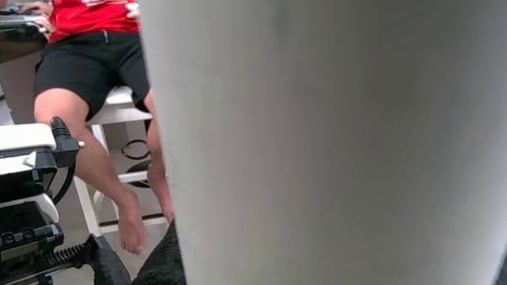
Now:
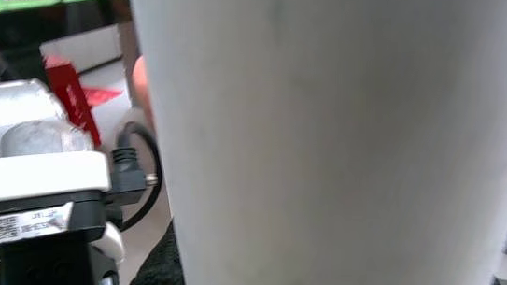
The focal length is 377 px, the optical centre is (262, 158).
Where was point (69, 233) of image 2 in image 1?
[36, 170]
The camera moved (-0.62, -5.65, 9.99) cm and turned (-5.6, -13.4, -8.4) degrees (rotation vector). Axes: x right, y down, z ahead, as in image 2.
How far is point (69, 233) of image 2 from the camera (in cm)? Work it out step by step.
Match in image 1: (36, 170)
Lens distortion: small
With the camera's turn undone = (36, 170) rotated by (5.6, 13.4, 8.4) degrees = (145, 110)
Parallax in y = 110 - 233 = -123 px
Pixels from centre = 110 - 158 = -48 px
Depth = (focal length * move down - pixels from centre * move ahead) / parallax = (377 * (-5.65) - (-48) * 9.99) / (-123) = (-2130.05 - (-479.52)) / (-123) = -1650.53 / (-123) = 13.4 cm
